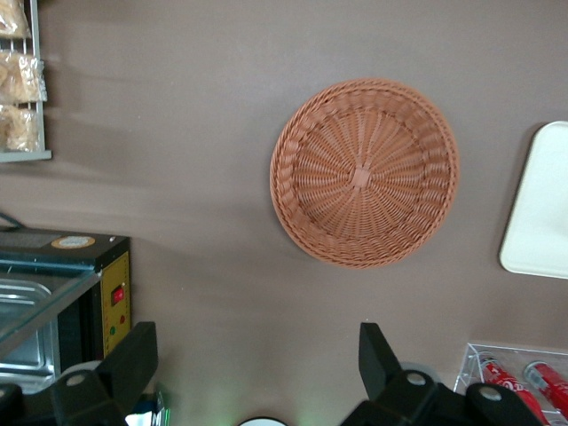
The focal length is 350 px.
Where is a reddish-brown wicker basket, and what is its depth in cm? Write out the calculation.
Pixel: (366, 164)
Edges: (364, 79), (364, 267)
Size in the image = 267 - 79 = 188 px
Actual size ≈ 29.0 cm
Distance = focal length · actual size / size in the image = 350 · 29.0 / 188 = 54.0 cm
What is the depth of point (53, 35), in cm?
53.5
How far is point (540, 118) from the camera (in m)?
0.565
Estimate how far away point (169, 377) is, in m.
0.675
